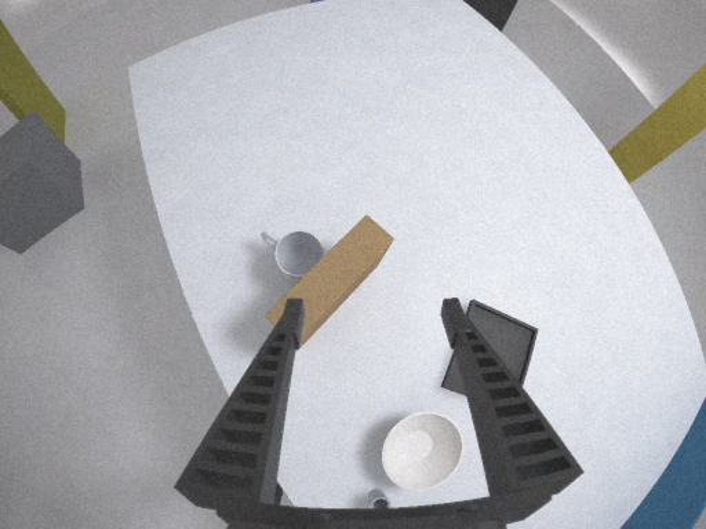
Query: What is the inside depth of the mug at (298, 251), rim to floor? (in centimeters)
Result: Approximately 6.9 centimetres.
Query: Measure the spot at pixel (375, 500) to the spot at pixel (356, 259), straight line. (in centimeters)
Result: Approximately 36.3 centimetres.
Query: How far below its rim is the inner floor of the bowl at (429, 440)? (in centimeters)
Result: Approximately 4.2 centimetres.
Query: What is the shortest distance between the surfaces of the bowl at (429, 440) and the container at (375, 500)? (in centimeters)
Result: Approximately 2.8 centimetres.
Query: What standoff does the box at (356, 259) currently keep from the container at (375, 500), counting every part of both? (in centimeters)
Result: Approximately 26.3 centimetres.
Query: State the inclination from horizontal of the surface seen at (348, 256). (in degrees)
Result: Approximately 0 degrees.
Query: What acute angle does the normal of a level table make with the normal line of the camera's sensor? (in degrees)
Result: Approximately 18 degrees.
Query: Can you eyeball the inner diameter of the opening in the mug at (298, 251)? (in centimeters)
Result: Approximately 6.7 centimetres.
